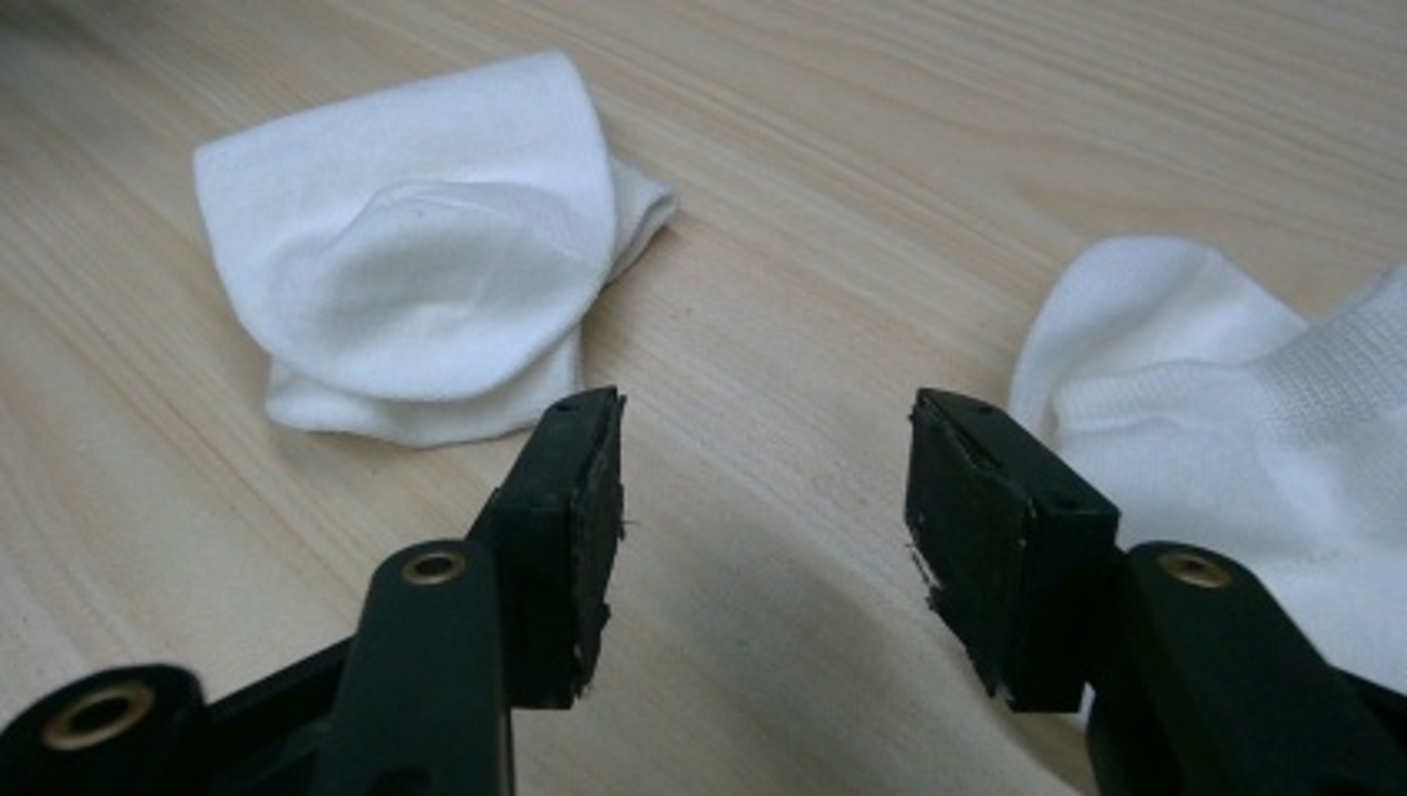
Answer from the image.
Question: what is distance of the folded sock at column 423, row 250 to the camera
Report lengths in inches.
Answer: 5.3 in

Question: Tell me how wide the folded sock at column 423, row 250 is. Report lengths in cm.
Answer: 9.2 cm

